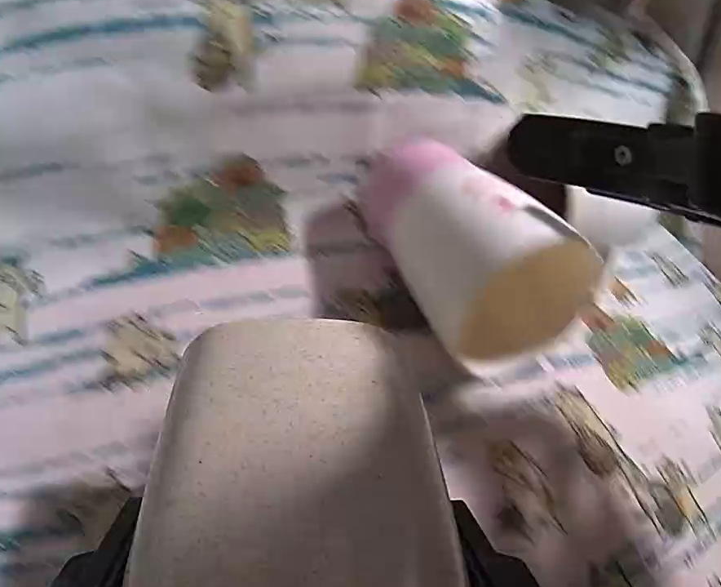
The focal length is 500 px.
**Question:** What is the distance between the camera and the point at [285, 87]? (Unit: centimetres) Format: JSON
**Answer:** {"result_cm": 22.1}

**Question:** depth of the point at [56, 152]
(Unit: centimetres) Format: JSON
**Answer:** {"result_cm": 18.3}

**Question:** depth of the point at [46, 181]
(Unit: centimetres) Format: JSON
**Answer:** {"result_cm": 19.0}

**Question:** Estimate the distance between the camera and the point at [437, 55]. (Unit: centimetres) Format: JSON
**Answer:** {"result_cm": 24.6}

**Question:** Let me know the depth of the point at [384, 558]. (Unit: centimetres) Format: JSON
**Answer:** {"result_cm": 7.4}

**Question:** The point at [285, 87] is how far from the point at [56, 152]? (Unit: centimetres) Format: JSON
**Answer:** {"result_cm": 10.7}

